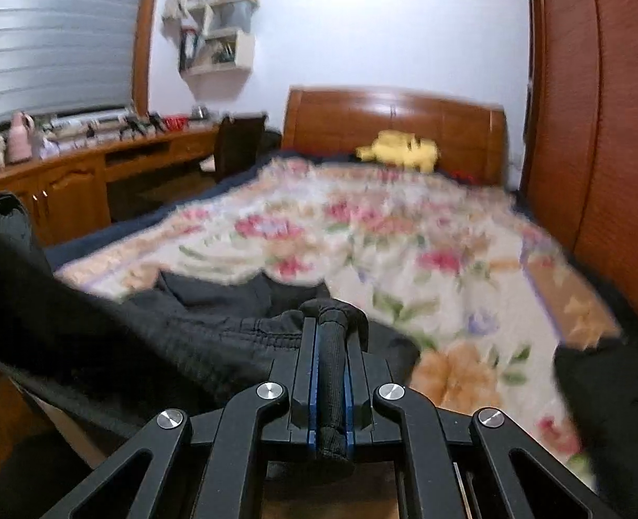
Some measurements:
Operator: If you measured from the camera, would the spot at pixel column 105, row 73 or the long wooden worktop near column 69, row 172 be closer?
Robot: The long wooden worktop near column 69, row 172 is closer.
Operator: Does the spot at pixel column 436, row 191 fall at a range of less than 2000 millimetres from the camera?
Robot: Yes
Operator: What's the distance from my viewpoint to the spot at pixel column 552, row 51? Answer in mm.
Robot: That's 985 millimetres.
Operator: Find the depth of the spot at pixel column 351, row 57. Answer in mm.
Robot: Around 1752 millimetres.
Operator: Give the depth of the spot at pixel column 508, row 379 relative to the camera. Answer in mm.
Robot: About 381 millimetres from the camera.
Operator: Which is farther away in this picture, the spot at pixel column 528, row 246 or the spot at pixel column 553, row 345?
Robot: The spot at pixel column 528, row 246 sits farther back.
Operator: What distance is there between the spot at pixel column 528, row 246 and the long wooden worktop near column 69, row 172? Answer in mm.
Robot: Roughly 1617 millimetres.
